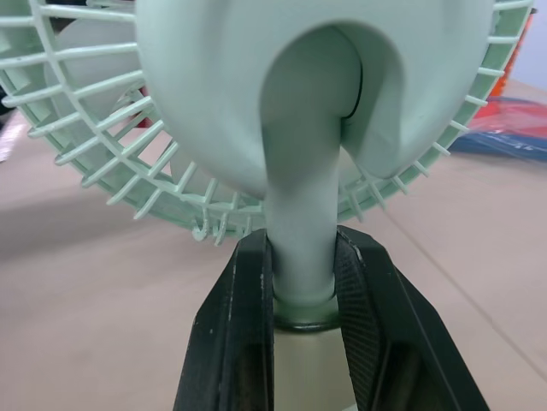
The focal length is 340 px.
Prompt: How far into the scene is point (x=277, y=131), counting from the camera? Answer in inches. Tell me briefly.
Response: Depth: 2.5 inches.

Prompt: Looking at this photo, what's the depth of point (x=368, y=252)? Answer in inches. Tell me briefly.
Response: About 2.9 inches.

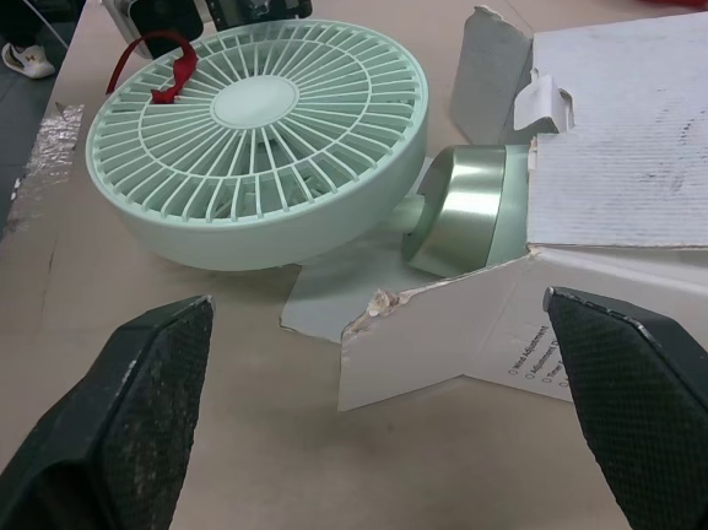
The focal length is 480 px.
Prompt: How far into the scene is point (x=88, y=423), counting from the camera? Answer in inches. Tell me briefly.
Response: Depth: 2.3 inches.

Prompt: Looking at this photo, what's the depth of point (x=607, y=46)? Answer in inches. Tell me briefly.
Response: About 8.3 inches.

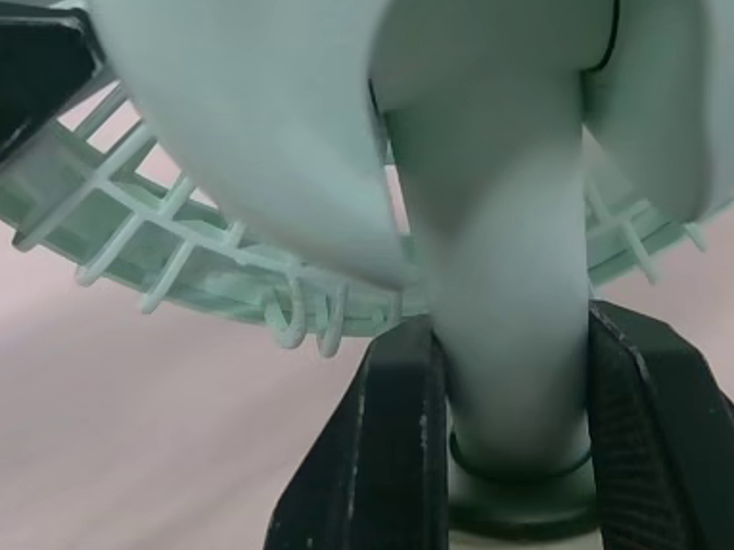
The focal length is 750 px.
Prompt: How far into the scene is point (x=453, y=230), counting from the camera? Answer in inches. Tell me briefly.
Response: Depth: 2.8 inches.

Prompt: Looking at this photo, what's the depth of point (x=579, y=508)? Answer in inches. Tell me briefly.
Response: About 3.4 inches.

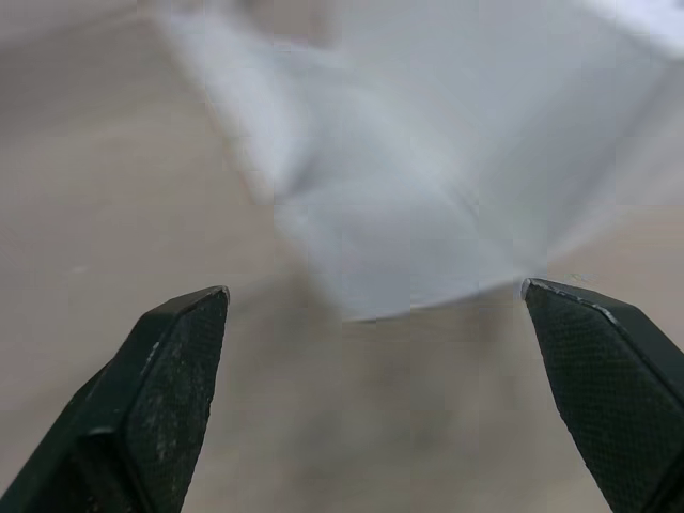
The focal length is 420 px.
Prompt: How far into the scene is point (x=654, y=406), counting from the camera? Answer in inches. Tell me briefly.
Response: Depth: 2.3 inches.

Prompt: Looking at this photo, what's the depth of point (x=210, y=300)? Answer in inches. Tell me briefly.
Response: About 3.5 inches.

